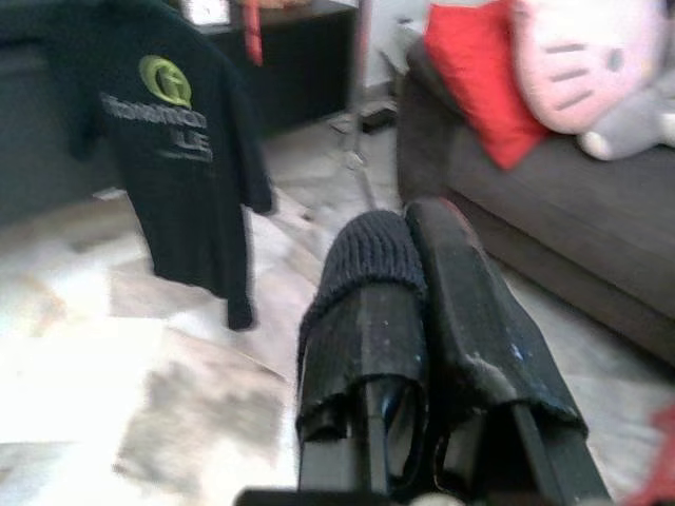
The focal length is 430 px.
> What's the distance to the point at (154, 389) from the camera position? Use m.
Its depth is about 0.925 m.
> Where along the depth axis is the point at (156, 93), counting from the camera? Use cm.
Maybe 63.5 cm.
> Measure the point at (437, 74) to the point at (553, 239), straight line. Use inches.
About 18.2 in.
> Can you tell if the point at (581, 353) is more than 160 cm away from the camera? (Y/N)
N
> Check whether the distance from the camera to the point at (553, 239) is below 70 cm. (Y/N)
N
